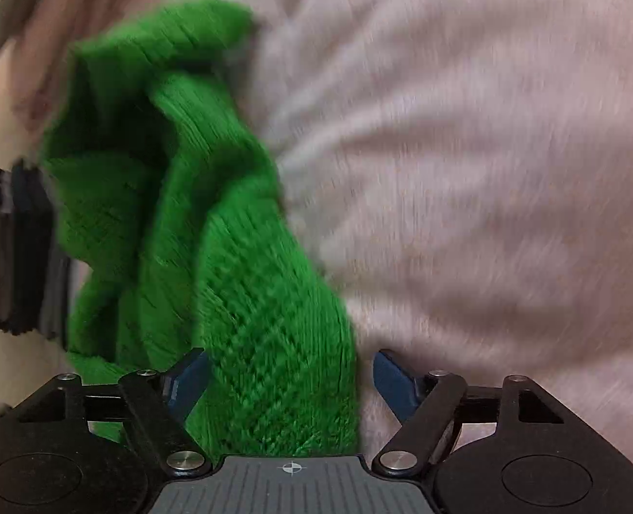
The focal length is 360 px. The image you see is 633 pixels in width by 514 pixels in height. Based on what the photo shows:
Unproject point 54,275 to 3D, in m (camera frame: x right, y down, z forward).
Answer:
(-0.477, 0.030, 0.543)

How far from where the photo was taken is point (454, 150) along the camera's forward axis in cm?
16.3

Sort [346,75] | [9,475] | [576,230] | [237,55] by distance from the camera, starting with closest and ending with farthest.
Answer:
[9,475] < [576,230] < [346,75] < [237,55]

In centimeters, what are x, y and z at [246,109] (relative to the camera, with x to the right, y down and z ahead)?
(-5.2, -11.4, 26.2)

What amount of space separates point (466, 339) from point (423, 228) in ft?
0.181

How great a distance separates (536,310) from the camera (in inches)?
5.40

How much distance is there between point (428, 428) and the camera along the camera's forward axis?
70 millimetres

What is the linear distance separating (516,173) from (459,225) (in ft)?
0.121

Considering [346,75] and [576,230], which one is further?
[346,75]

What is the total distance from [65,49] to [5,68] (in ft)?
1.610

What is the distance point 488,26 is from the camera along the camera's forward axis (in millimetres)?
146

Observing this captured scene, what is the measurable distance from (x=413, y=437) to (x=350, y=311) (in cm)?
11.8

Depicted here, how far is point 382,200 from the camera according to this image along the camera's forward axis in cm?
18.3

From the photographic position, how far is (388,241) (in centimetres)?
17.8

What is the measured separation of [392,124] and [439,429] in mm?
157

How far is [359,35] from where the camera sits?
20.6cm

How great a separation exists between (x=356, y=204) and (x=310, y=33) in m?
0.147

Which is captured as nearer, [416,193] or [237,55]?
[416,193]

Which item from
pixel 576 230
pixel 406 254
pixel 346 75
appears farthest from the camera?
pixel 346 75

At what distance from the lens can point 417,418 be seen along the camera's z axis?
74mm

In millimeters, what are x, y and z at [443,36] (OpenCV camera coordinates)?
(71, -120, 164)

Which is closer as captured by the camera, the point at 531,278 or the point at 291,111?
the point at 531,278

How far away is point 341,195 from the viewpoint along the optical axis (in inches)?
7.80
